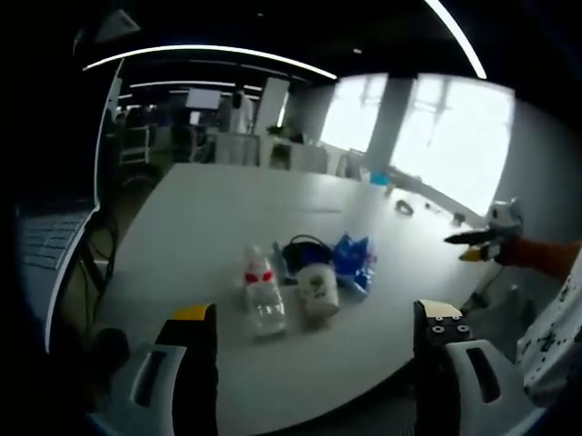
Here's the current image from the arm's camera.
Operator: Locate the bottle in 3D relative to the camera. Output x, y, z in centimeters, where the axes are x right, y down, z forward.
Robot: -6.5, 12.5, 26.9
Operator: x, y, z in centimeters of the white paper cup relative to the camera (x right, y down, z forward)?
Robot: 1.2, 9.3, 31.4
